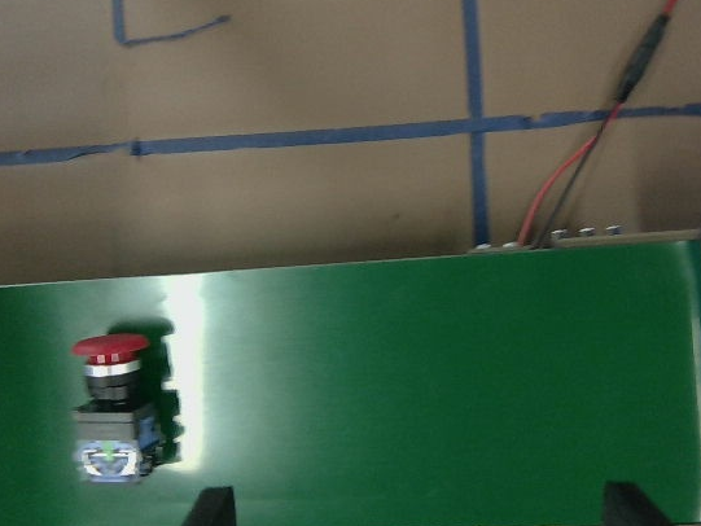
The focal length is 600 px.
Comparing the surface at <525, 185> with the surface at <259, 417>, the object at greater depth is the surface at <525, 185>.
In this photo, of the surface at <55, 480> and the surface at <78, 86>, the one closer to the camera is the surface at <55, 480>.
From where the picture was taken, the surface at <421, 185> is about 15.8 inches away.
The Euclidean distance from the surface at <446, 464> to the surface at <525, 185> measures 7.3 inches.
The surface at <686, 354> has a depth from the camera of 12.2 inches.
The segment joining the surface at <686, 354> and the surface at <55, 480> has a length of 14.3 inches.
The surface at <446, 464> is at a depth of 12.8 inches.
